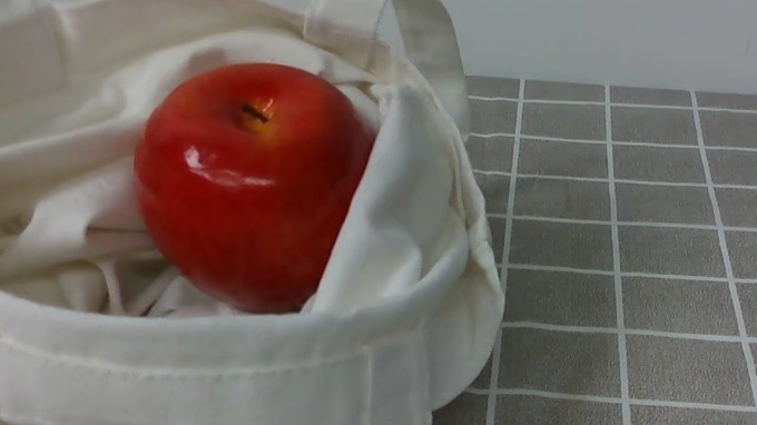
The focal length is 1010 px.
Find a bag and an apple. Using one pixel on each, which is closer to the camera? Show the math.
Bag: pixel (133, 399), depth ≈ 26.8 cm
Apple: pixel (249, 181), depth ≈ 30.6 cm
Compare the depths: 26.8 < 30.6
Answer: bag
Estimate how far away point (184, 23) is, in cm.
36.6
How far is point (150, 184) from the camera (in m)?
0.318
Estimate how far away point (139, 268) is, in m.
0.362
